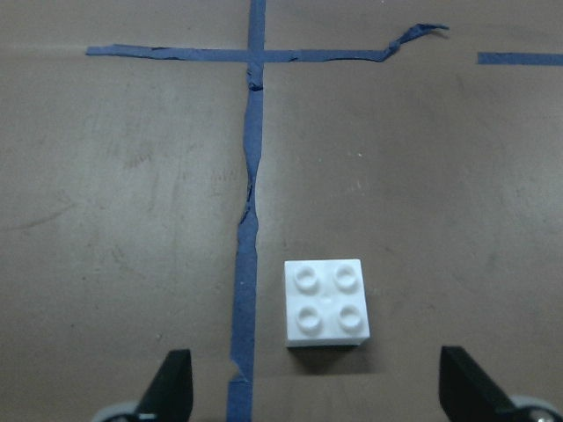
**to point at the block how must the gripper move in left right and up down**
right 5 millimetres, then up 25 millimetres

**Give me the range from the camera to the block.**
160 millimetres

